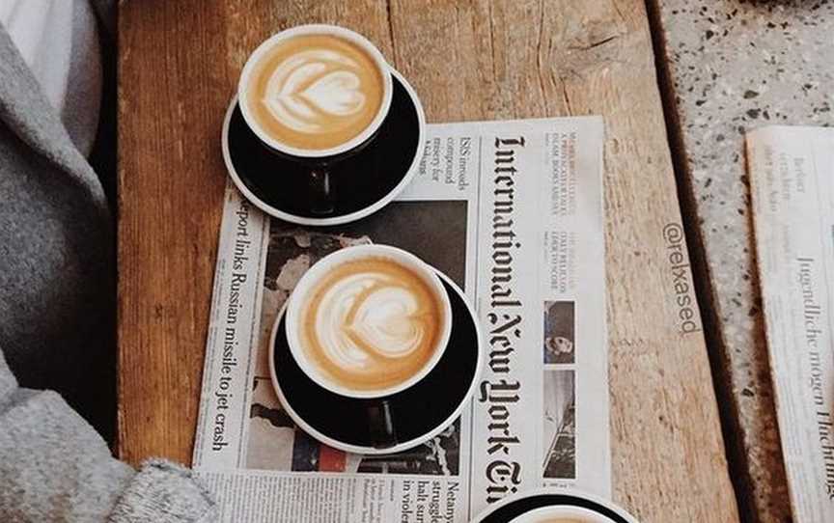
Prompt: Which has more distance from the camera: the spot at <41, 309> or the cappuccino at <370, 323>? Answer in JSON.
Response: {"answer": "spot at <41, 309>"}

Prompt: How far is the cappuccino at <370, 323> located from the cup handle at <320, 189>? Measure in cm. Answer in JSON.
Response: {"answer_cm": 10.6}

Prompt: What's the z-distance of the cup handle at <320, 189> from the camera? Measure in cm. Answer in JSON.
Response: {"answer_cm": 107.3}

Prompt: Work out how far the spot at <7, 150> is from the camera's viewpoint. Measure in cm. Answer in JSON.
Response: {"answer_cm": 109.5}

Prompt: Is it more than 200 centimeters from the camera to the spot at <777, 296>? Answer in JSON.
Response: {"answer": false}

Prompt: I'd like the distance from the camera to the spot at <677, 450>. Measure in cm. Answer in JSON.
Response: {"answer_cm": 101.9}

